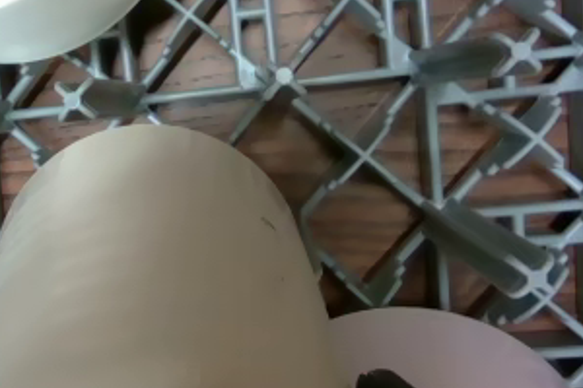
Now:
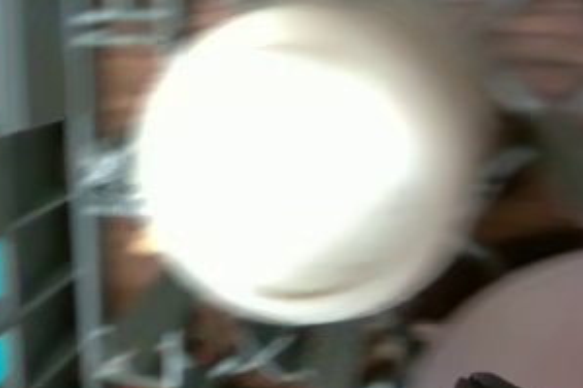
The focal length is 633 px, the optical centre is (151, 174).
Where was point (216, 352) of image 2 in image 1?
out of view
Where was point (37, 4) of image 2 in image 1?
out of view
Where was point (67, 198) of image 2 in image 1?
out of view
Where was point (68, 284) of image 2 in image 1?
out of view
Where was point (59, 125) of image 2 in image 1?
out of view
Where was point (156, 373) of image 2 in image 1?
out of view
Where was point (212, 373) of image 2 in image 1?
out of view
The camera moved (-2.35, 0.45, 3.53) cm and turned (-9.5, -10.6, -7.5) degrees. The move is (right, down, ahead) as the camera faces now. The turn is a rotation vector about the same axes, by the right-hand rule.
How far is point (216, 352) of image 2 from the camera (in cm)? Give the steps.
Match in image 1: out of view, so can't triangulate
Depth ≈ 24.7 cm
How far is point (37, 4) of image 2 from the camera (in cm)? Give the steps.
Match in image 1: out of view, so can't triangulate
Depth ≈ 20.4 cm
